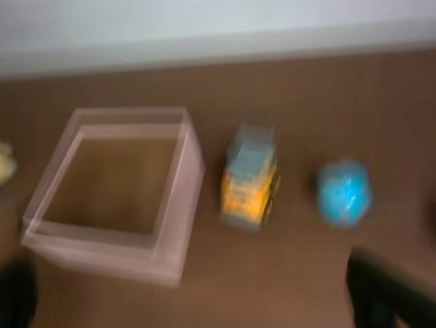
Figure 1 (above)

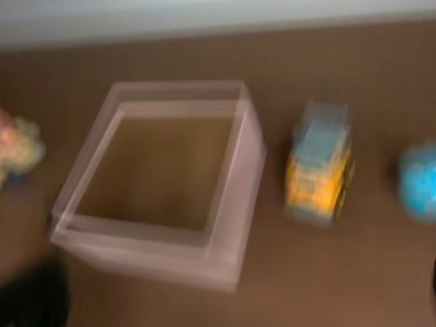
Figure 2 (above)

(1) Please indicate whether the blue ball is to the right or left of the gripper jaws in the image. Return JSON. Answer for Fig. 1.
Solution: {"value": "right"}
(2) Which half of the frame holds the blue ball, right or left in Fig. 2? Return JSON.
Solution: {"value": "right"}
